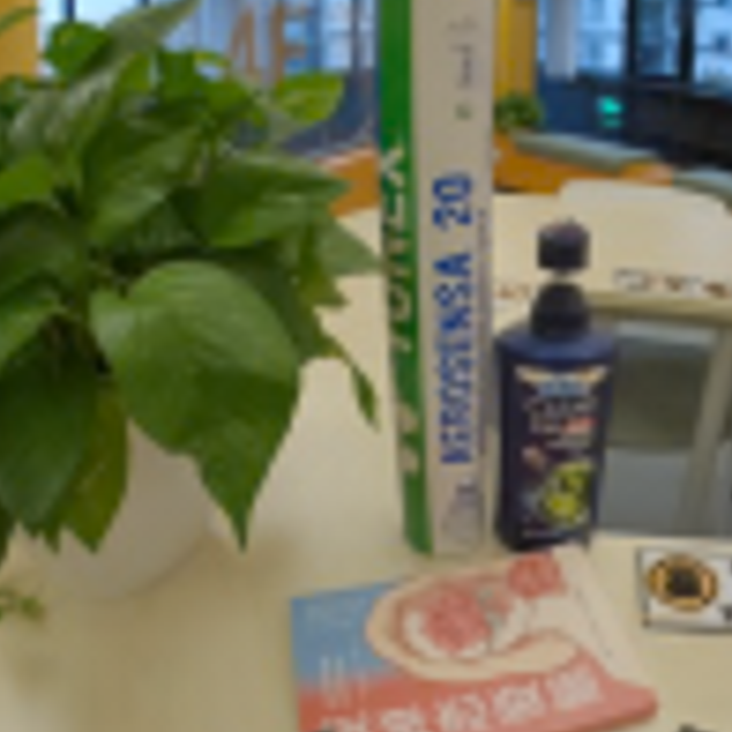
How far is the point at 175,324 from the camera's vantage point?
10.04 inches

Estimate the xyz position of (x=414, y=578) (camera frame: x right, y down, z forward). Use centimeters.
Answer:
(3.1, 14.9, 44.2)

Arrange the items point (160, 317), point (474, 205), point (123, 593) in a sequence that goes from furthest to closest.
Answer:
point (123, 593)
point (474, 205)
point (160, 317)

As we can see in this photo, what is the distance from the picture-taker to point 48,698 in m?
0.38

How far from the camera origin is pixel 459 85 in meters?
0.33

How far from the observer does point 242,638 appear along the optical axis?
1.387 ft

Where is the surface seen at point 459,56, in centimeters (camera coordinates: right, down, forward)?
(4.4, -17.0, 32.6)

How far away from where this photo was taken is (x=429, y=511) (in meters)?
0.46

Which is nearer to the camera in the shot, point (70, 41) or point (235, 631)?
point (70, 41)

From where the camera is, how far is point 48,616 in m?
0.45

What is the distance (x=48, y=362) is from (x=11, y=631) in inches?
11.25

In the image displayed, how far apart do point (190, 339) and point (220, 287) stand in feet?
0.09

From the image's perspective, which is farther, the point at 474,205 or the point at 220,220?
the point at 474,205

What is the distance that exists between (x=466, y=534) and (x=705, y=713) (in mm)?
215

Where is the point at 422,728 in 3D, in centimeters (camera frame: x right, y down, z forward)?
(2.5, 20.8, 33.5)

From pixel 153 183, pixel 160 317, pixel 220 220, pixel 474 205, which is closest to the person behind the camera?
pixel 160 317

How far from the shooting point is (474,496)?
17.79 inches

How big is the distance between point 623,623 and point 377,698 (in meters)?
0.18

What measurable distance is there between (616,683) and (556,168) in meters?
4.01

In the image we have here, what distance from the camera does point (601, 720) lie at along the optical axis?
319 millimetres

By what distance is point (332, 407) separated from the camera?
685mm

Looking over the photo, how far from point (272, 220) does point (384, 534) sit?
286 mm
